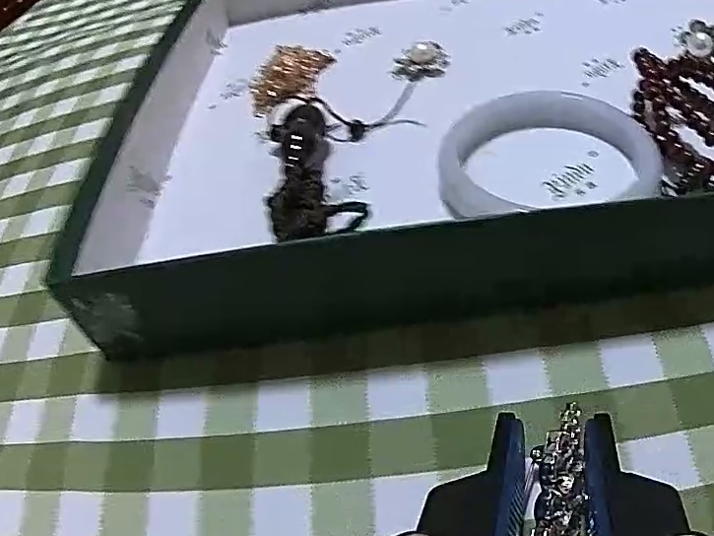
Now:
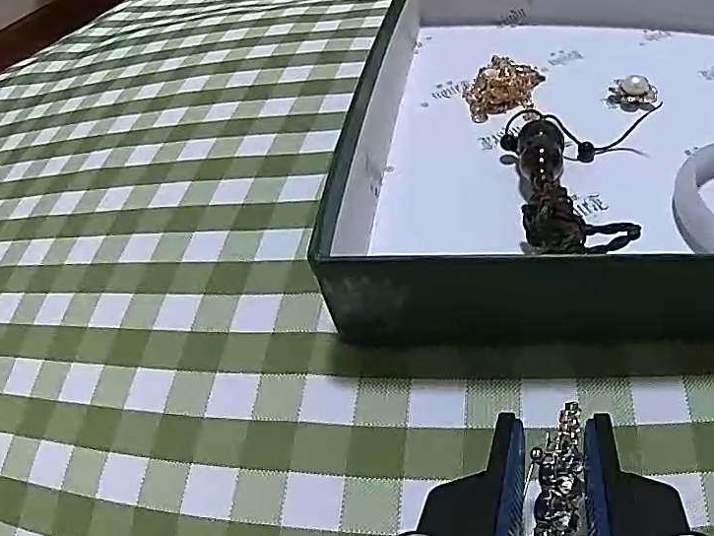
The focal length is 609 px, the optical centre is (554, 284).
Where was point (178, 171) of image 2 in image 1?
[2, 209]
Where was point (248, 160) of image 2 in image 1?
[56, 189]
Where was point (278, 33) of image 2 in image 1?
[105, 54]
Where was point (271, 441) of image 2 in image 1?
[49, 462]
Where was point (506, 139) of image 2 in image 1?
[274, 130]
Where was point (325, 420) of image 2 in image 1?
[89, 438]
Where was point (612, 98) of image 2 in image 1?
[398, 69]
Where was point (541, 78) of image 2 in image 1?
[330, 61]
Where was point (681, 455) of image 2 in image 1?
[418, 448]
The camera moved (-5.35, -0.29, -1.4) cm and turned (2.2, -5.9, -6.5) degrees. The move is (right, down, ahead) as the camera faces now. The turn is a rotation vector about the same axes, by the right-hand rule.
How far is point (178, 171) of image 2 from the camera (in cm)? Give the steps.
Same point in image 1: (2, 209)
Lens distortion: too large to triangulate
Depth ≈ 20.8 cm
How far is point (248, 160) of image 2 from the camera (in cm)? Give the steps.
Same point in image 1: (56, 189)
Lens distortion: too large to triangulate
Depth ≈ 21.4 cm
